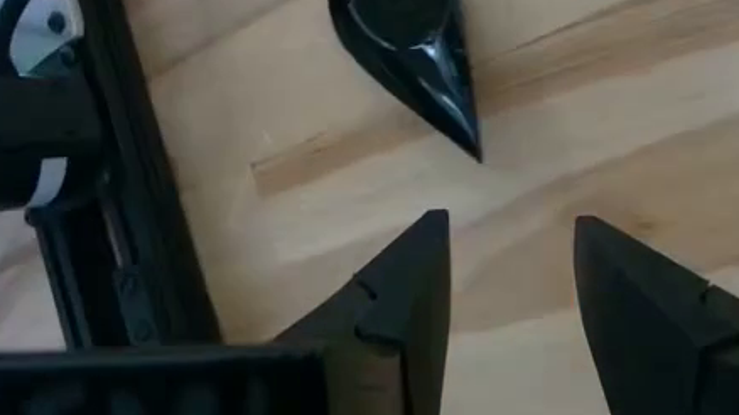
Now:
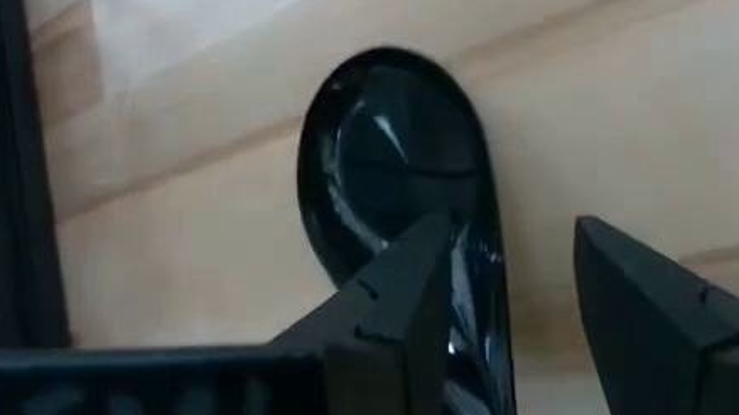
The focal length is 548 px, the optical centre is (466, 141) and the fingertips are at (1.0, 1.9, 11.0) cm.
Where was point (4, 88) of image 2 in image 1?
out of view
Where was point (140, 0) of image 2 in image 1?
out of view
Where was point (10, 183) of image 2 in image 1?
[113, 51]
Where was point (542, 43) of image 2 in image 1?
out of view
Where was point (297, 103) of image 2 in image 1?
out of view
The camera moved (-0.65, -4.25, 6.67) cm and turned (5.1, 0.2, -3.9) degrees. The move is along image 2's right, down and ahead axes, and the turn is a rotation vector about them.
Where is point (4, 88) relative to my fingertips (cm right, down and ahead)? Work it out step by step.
Match in image 1: out of view, so can't triangulate
Depth ~ 18.4 cm
Right of the camera ~ -15.8 cm
Down from the camera ~ -1.8 cm
From the fingertips = (right, down, depth) - fingertips = (-15.8, -1.8, 18.4) - (1.0, 1.9, 11.0) = (-16.8, -3.7, 7.4) cm
Between the fingers? no
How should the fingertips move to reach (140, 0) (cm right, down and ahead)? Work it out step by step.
Match in image 1: out of view, so can't triangulate
Depth ~ 17.4 cm
Right of the camera ~ -10.5 cm
Down from the camera ~ -4.5 cm
From the fingertips = (right, down, depth) - fingertips = (-10.5, -4.5, 17.4) - (1.0, 1.9, 11.0) = (-11.5, -6.4, 6.4) cm
Between the fingers? no
